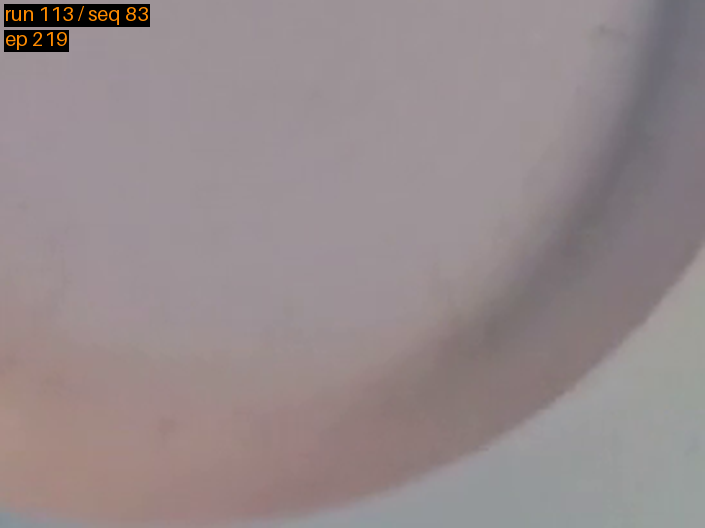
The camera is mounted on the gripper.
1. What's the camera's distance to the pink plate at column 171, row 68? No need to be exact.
approx. 25 centimetres
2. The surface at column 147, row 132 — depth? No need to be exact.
approx. 25 centimetres
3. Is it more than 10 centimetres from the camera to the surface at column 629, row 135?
yes
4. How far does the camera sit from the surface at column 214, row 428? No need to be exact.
approx. 25 centimetres
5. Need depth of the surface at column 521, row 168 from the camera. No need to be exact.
approx. 26 centimetres
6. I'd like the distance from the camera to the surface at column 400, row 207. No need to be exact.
approx. 26 centimetres
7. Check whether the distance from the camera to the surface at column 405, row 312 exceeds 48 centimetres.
no
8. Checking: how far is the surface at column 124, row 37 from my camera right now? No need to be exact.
approx. 25 centimetres
